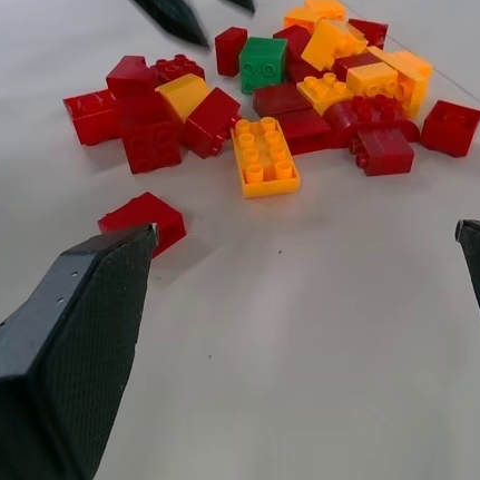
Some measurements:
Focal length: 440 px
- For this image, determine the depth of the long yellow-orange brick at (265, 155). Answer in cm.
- 25.5 cm
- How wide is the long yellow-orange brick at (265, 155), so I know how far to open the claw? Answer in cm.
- 3.1 cm
